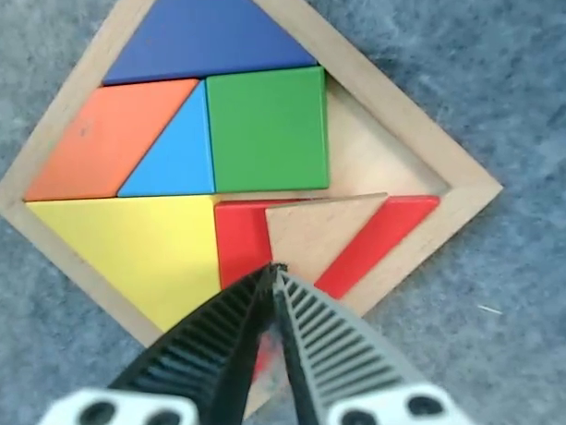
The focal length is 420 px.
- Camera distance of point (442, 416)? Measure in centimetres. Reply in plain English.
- 7.2 cm.
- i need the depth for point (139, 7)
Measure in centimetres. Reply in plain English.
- Somewhere near 12.6 cm.
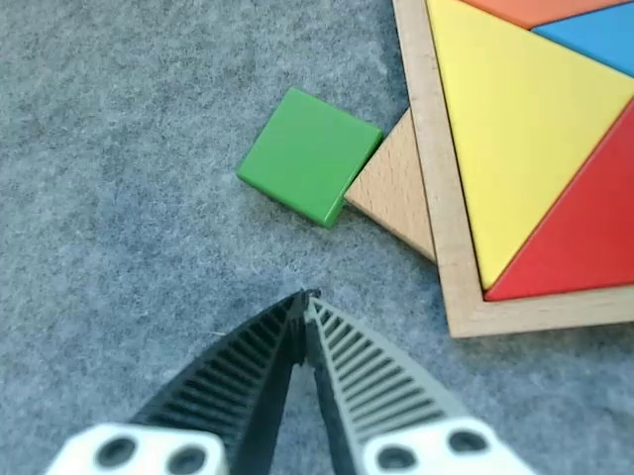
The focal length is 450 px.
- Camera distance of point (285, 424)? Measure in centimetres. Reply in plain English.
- 14.3 cm.
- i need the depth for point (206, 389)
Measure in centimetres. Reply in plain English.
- Somewhere near 9.2 cm.
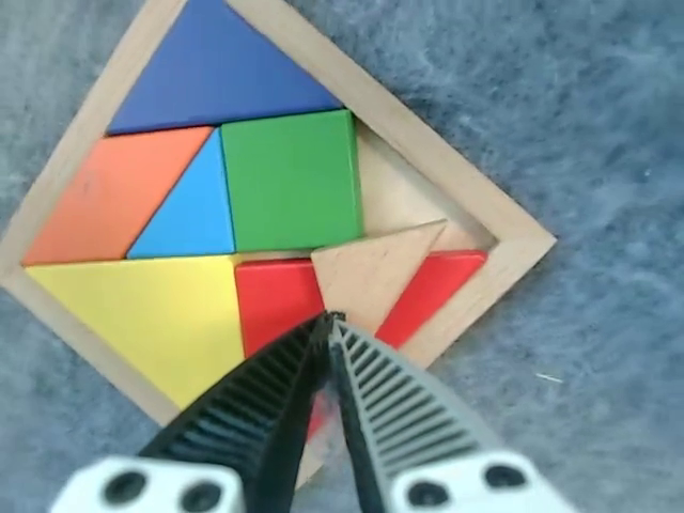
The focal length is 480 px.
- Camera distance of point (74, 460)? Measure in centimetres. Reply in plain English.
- 17.6 cm.
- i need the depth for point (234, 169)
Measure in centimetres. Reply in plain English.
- Somewhere near 13.0 cm.
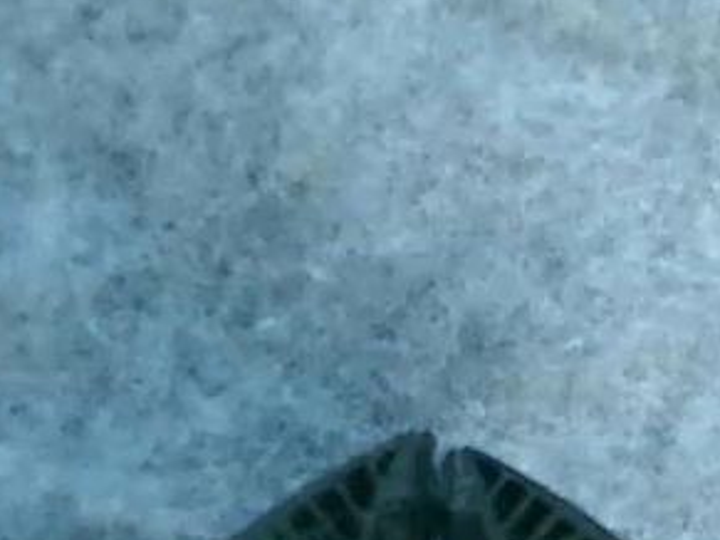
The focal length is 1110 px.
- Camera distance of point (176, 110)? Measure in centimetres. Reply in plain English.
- 13.8 cm.
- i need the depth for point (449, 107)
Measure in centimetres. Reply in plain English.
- Somewhere near 13.7 cm.
